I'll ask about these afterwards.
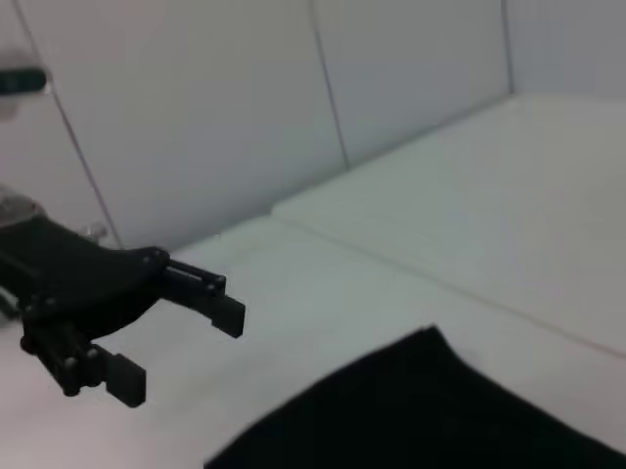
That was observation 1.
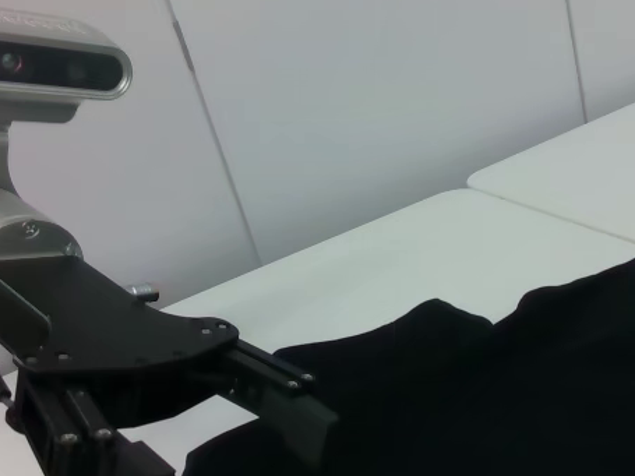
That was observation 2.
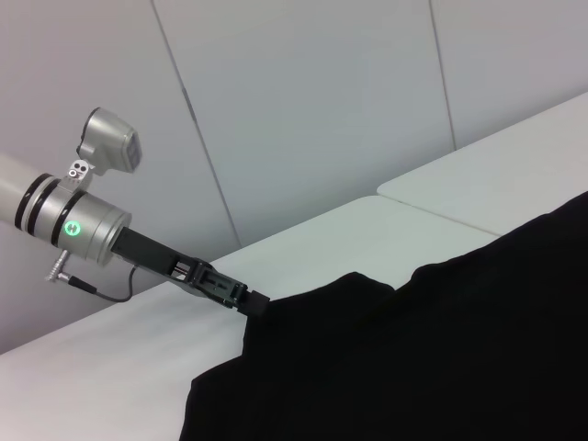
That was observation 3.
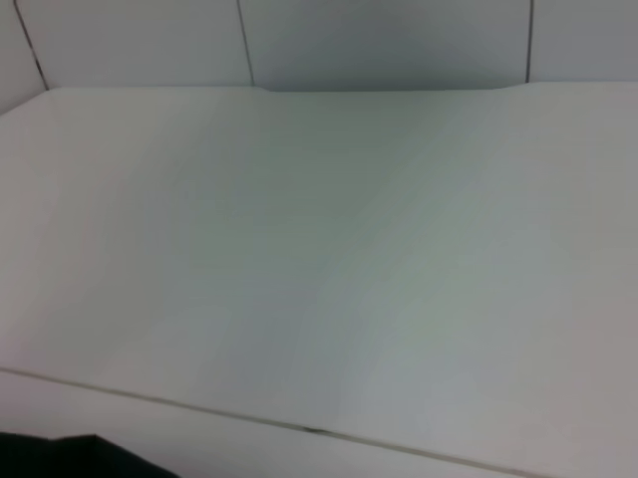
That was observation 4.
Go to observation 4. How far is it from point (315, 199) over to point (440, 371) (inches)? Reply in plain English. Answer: Estimated: 10.5 in.
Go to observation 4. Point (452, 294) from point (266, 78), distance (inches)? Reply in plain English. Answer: My estimate is 22.0 in.
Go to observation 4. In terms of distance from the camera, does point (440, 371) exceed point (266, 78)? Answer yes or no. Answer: No.
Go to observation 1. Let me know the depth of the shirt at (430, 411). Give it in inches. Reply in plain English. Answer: Around 17.0 in.
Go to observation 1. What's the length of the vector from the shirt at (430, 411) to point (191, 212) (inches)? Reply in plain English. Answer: Around 22.1 in.
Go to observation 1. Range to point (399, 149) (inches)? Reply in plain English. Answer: Close to 41.2 in.
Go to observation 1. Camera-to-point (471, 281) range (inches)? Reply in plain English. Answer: That's 23.3 in.
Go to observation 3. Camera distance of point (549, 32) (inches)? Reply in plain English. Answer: 36.8 in from the camera.
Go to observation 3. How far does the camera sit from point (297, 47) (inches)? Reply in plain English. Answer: The depth is 30.9 in.
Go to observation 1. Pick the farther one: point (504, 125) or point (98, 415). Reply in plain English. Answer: Point (504, 125), it's more distant.
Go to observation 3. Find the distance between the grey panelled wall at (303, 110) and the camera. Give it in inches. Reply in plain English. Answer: Depth: 32.1 in.
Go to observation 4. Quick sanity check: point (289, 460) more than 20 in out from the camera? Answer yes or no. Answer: No.
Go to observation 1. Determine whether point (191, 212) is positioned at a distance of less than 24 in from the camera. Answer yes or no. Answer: No.
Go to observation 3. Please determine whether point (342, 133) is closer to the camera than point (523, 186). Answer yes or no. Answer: No.
